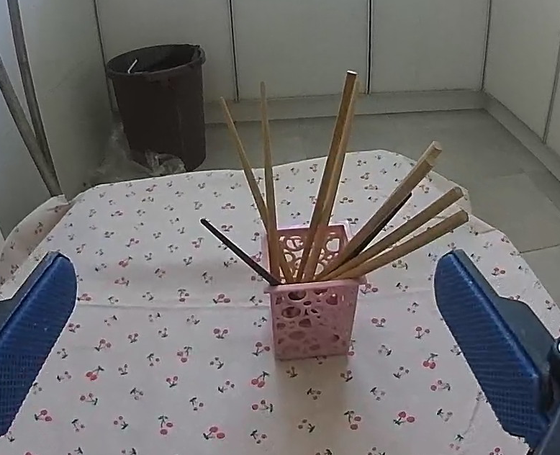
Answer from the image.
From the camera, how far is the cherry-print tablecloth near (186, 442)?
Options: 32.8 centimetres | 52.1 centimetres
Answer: 32.8 centimetres
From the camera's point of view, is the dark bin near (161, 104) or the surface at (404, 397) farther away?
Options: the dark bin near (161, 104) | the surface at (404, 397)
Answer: the dark bin near (161, 104)
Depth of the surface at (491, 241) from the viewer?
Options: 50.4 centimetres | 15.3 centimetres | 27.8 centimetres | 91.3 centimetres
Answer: 50.4 centimetres
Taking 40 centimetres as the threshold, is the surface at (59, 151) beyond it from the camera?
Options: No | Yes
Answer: Yes
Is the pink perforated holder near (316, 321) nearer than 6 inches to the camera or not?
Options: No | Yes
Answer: No
